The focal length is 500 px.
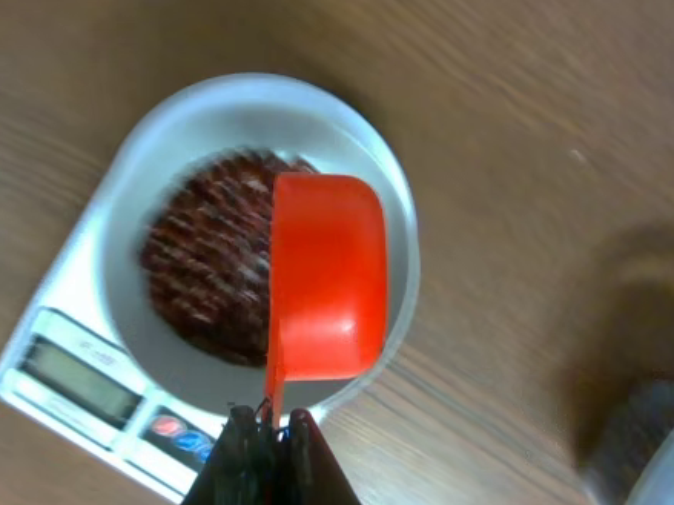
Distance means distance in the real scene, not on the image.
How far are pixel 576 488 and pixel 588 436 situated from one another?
0.032 m

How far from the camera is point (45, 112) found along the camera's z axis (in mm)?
246

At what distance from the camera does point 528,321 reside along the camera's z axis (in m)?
0.291

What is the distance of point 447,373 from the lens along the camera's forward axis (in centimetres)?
28.8

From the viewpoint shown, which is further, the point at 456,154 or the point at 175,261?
the point at 456,154

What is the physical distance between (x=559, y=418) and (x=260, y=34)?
270 millimetres

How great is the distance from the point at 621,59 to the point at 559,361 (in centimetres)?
16.8

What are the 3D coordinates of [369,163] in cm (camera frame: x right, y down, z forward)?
(1.2, -3.5, 19.9)

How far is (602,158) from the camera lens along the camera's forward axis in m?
0.288

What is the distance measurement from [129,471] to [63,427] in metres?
0.042

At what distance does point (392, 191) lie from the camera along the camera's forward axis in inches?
7.89

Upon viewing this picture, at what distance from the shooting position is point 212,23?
25.4 centimetres

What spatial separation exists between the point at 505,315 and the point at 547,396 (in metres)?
0.054

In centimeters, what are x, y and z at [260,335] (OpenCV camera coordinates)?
(-3.5, 3.7, 22.2)

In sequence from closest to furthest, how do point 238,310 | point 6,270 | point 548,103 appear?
point 238,310 < point 6,270 < point 548,103

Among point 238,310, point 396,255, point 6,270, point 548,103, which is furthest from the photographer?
point 548,103

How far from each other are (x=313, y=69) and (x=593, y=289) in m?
0.196

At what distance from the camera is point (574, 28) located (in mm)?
280

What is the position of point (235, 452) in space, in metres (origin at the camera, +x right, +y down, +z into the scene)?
(-0.015, 0.029, 0.072)

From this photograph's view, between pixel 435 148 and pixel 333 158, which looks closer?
pixel 333 158

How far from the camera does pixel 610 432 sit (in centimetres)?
29.1

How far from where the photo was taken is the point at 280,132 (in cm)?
20.8

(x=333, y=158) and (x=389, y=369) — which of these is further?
(x=389, y=369)
